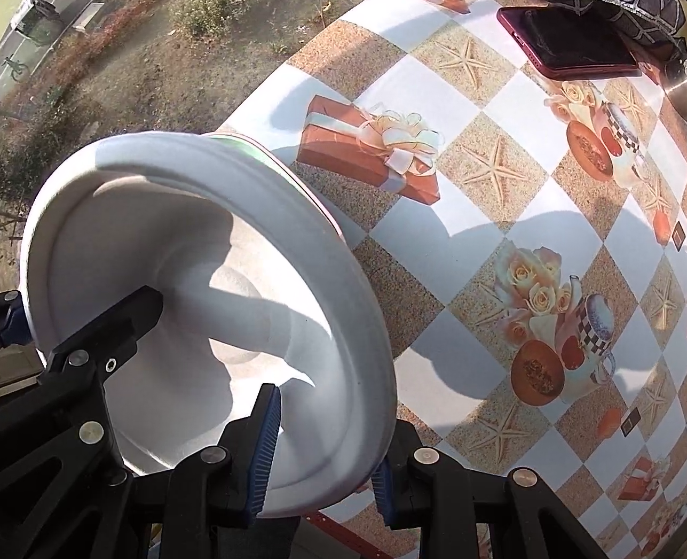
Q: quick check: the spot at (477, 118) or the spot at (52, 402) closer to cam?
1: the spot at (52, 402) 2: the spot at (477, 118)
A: 1
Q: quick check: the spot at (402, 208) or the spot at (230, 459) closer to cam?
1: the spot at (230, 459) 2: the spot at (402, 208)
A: 1
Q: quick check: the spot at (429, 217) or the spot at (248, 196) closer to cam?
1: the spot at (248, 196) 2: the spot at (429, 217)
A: 1
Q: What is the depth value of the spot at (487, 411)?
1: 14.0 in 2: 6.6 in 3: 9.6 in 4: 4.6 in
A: 2
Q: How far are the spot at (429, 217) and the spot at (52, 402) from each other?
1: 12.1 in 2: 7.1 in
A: 2
